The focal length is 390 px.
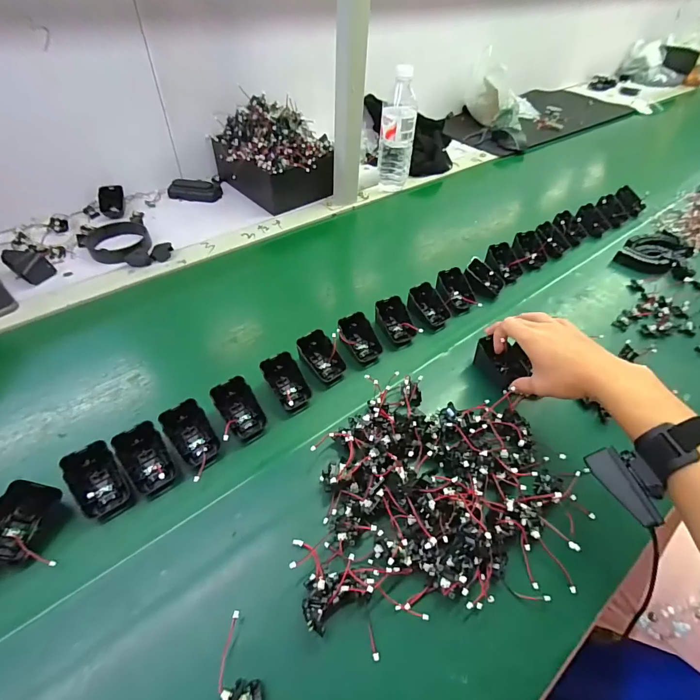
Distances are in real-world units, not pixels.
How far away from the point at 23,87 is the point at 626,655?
4.522ft

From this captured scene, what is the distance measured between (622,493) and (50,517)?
0.537 m

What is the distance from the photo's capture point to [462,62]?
116.0cm

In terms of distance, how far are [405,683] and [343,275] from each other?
75.3 centimetres

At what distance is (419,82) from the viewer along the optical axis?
1.068 metres

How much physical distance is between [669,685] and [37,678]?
0.848m

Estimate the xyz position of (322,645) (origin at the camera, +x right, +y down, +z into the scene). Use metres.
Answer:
(-0.023, 0.251, 0.329)

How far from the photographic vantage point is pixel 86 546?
0.374 metres

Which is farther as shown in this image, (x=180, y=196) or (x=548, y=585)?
(x=180, y=196)

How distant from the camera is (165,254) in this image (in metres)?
0.660

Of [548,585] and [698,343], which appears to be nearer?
[548,585]

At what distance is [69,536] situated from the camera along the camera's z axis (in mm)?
375

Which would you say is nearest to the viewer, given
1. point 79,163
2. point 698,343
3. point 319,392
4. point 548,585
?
point 548,585

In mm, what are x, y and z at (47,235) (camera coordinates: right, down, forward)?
(-521, -197, 668)

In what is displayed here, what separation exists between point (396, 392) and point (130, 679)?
1.200 ft

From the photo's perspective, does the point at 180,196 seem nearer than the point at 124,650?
No

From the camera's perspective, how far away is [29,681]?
1.019ft

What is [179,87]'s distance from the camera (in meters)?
0.739

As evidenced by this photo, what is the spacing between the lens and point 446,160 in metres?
0.948

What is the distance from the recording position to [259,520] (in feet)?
1.284

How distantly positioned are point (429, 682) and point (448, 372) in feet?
1.093

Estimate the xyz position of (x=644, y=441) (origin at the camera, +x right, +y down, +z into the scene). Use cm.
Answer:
(25.0, 7.8, 32.9)

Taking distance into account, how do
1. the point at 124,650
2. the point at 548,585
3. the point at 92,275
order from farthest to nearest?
the point at 92,275 → the point at 548,585 → the point at 124,650
